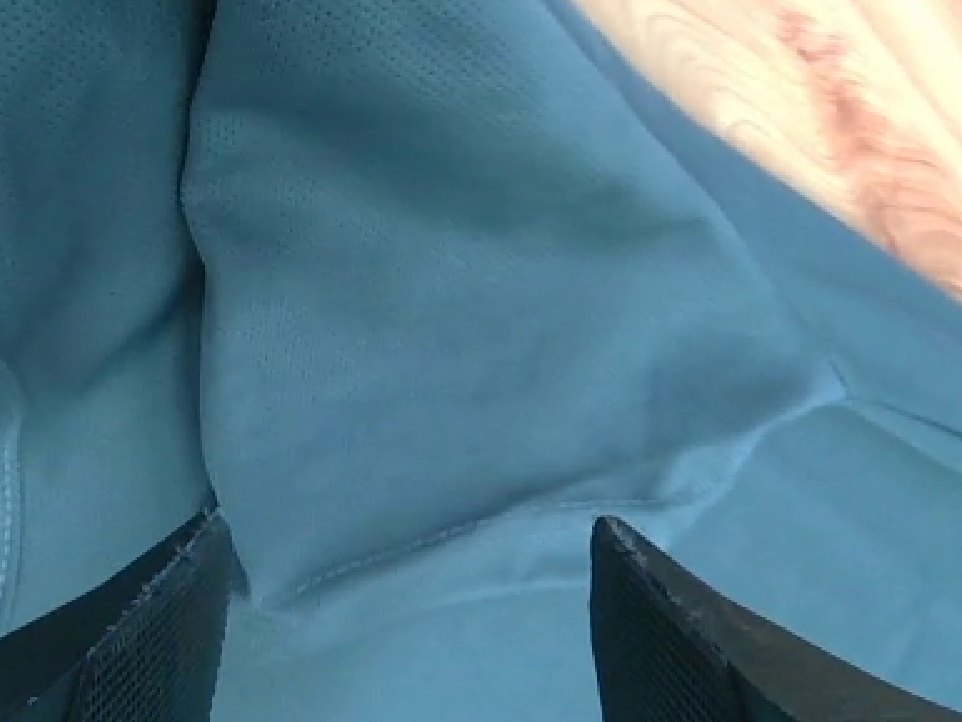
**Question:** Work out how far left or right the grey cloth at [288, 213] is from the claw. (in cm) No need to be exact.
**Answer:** The lateral offset of the grey cloth at [288, 213] from the gripper fingertips is 2 cm to the left.

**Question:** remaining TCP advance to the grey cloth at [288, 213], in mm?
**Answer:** The fingertips would draw even with the grey cloth at [288, 213] after a forward move of 52 mm.

